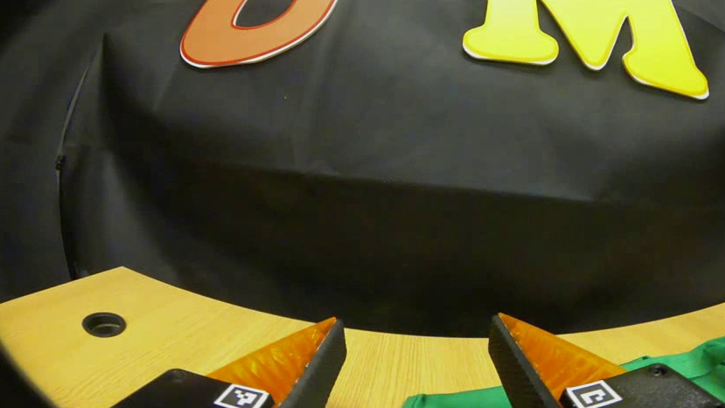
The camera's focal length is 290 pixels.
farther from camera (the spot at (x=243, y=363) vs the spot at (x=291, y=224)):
the spot at (x=291, y=224)
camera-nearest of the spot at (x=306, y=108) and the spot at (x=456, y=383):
the spot at (x=456, y=383)
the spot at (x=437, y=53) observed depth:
25.5cm
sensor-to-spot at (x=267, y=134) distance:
29.4cm
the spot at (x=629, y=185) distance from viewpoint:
19.3cm
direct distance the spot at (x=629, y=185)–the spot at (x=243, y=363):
35.6cm
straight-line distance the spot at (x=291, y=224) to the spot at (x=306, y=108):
14.3cm
